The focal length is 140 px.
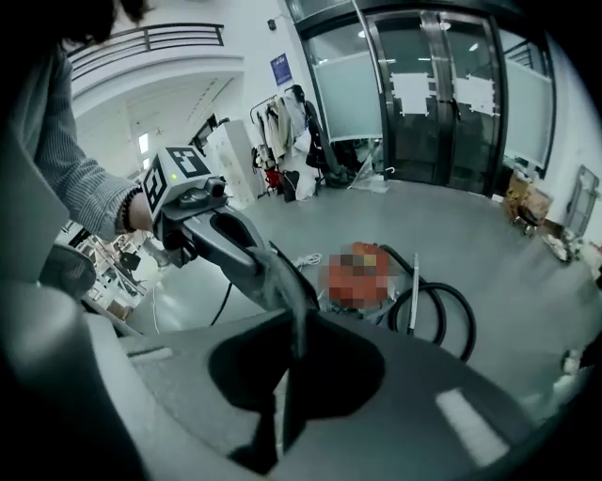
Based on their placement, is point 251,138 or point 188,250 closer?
point 188,250

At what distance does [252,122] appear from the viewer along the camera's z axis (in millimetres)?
1987

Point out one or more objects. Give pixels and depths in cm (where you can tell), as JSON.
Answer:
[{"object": "cloth", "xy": [287, 302]}, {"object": "vacuum", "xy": [362, 273], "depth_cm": 43.7}]

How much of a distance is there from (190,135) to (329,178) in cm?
568.7

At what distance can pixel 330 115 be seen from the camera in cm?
180.7

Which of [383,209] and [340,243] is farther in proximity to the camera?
[383,209]

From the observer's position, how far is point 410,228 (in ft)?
3.599

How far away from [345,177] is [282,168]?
1020mm

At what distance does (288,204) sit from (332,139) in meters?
1.374

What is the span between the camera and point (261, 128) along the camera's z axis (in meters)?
1.929

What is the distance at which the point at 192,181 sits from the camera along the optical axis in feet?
0.460

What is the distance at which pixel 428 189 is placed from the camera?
4.997 feet

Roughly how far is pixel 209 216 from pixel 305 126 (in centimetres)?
212.5

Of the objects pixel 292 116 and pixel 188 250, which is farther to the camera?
pixel 292 116

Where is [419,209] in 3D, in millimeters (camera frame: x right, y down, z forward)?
(1276, -320, 1255)

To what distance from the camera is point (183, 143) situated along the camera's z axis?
4.284 m

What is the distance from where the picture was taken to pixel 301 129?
1640 millimetres

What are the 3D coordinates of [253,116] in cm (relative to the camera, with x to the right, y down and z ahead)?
(-80.6, -210.2, 191.2)
